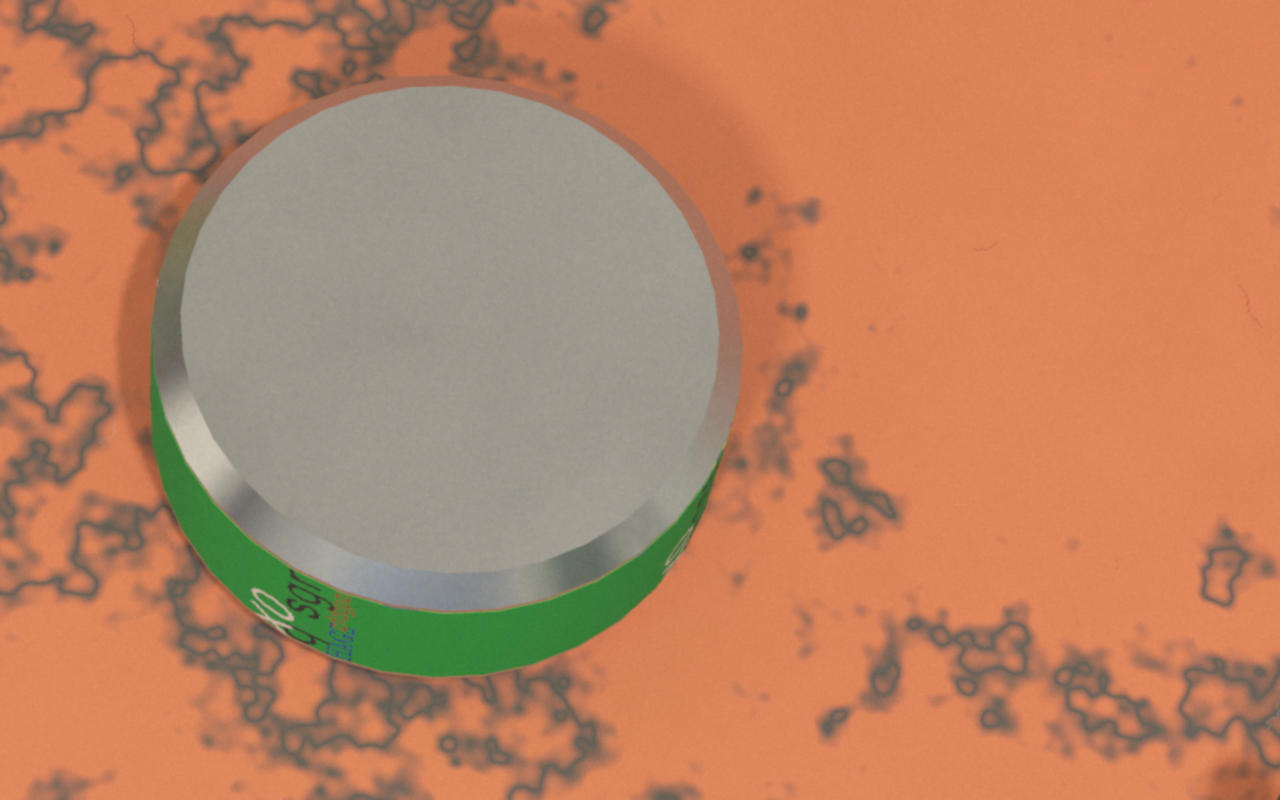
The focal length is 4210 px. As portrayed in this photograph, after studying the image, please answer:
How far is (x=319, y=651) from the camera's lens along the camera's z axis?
0.61 meters

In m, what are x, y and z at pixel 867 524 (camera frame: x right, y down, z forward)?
(0.034, 0.019, 0.633)

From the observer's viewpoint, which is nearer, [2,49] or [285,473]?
[285,473]

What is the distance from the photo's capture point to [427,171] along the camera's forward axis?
0.61m

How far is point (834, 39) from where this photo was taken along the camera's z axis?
2.188 feet

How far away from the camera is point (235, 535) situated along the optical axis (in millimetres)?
592

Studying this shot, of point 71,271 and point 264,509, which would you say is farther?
point 71,271

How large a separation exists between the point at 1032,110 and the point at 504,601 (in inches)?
5.31

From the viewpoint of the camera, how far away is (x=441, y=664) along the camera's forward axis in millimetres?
605

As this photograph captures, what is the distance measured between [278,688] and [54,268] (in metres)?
0.07

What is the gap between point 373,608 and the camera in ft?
1.93

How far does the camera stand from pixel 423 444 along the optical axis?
59.2 centimetres

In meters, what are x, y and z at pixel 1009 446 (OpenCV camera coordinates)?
(0.056, 0.007, 0.641)

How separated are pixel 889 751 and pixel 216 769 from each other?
98 millimetres

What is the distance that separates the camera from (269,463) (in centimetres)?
58.8

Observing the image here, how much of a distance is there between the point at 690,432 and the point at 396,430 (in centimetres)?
4.2

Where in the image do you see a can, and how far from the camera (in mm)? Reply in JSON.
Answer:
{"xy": [442, 375], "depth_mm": 596}
